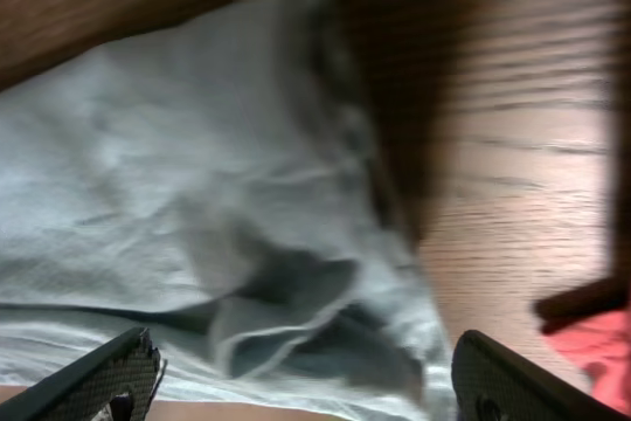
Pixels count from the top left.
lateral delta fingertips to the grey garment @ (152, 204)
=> I'd say 48 mm left.
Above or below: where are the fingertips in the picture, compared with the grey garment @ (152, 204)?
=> The fingertips appear below the grey garment @ (152, 204) in the picture.
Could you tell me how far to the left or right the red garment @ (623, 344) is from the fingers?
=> My estimate is 88 mm right.
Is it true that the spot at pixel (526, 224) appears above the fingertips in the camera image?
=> Yes.
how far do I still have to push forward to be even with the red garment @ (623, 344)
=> Approx. 8 mm.
